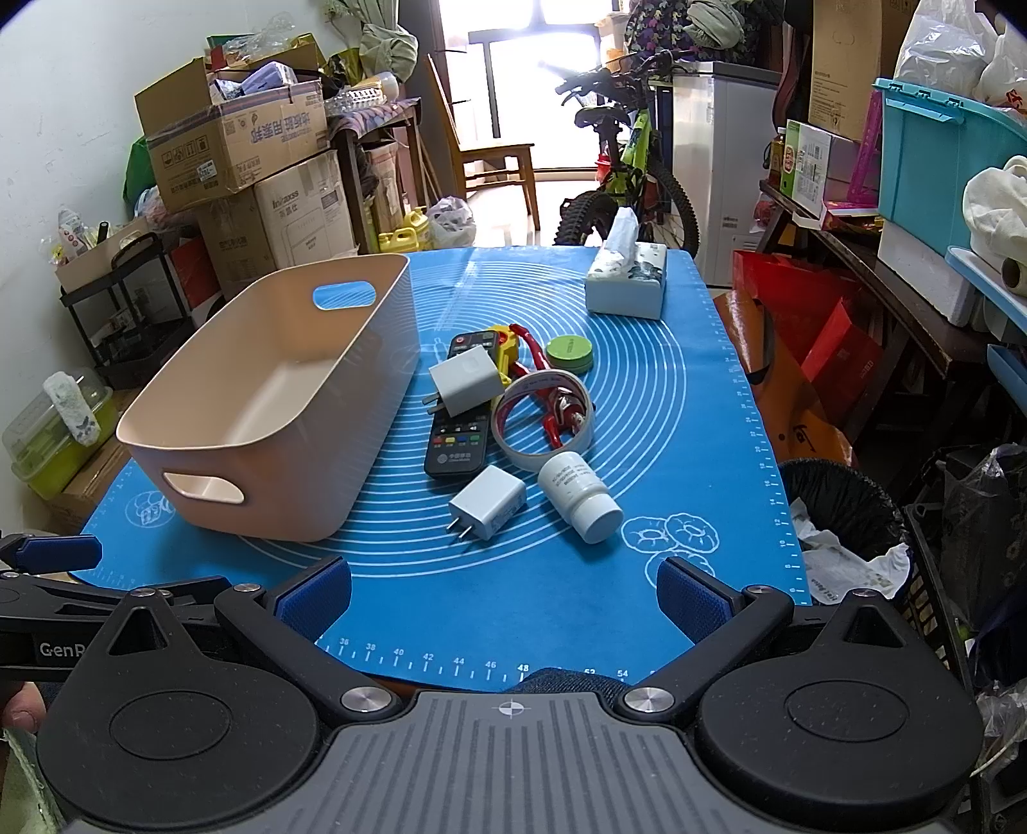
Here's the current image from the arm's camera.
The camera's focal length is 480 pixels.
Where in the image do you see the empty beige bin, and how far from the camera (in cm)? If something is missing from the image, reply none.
(308,359), 53.8cm
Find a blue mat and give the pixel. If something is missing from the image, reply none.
(674,359)
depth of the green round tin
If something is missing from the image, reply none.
approximately 47.1cm
